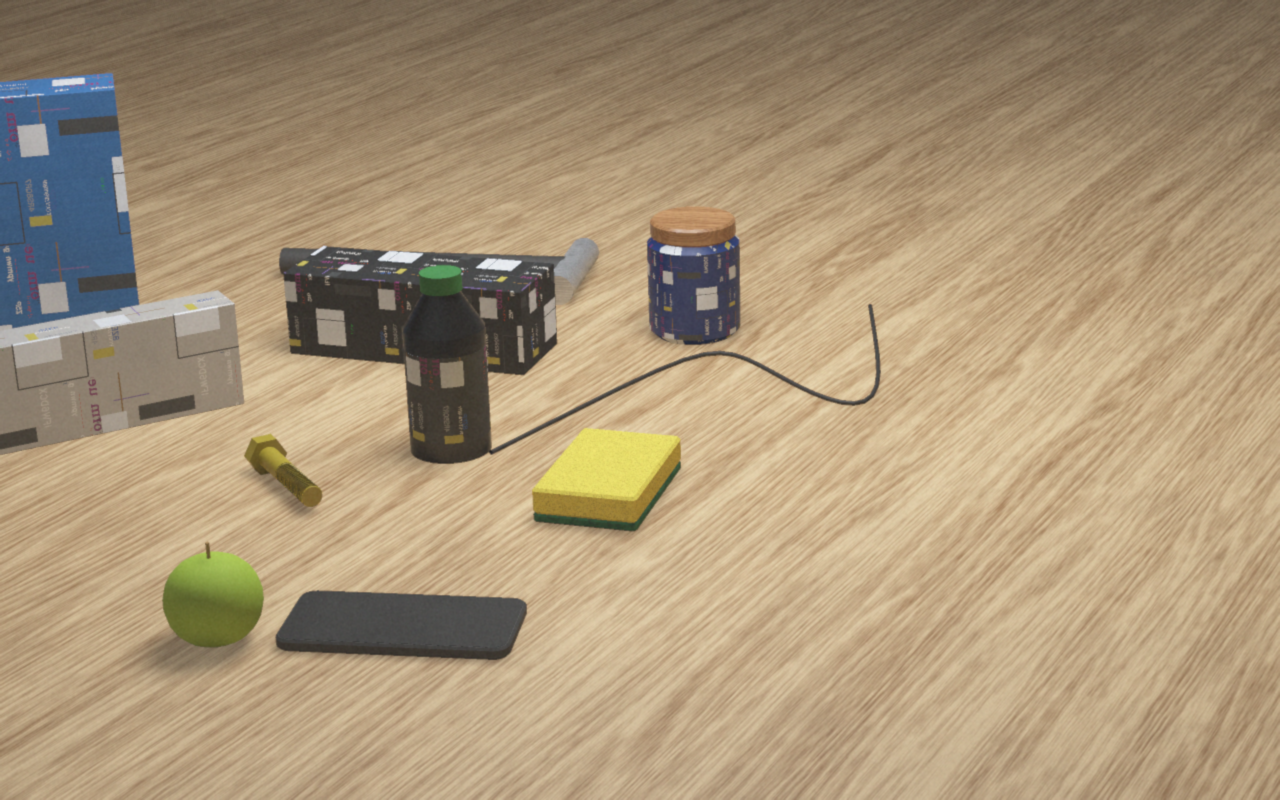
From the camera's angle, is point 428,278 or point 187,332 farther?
point 187,332

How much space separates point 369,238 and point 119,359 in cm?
49.3

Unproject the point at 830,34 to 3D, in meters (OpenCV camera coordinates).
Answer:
(0.247, -0.474, 2.917)

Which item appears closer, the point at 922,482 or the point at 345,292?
the point at 922,482

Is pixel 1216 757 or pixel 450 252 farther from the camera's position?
pixel 450 252

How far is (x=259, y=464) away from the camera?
1.602m

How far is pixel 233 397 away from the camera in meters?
1.731

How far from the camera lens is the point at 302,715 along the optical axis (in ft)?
4.194

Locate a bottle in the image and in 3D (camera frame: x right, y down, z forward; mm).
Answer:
(446, 372), at (-137, -19, 1590)

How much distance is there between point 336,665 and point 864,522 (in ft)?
1.240

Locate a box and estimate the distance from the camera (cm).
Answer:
(385, 289), 179.0 cm

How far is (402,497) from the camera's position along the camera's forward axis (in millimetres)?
1562

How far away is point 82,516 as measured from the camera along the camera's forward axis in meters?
1.547

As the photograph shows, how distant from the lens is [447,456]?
161.3 cm

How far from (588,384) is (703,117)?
2.756ft

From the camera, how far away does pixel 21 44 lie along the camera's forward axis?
3003 millimetres

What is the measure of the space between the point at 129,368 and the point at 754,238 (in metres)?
0.656

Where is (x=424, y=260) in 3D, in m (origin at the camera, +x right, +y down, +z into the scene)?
(-0.176, -0.114, 1.835)

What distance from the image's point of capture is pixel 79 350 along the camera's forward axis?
165.9 cm
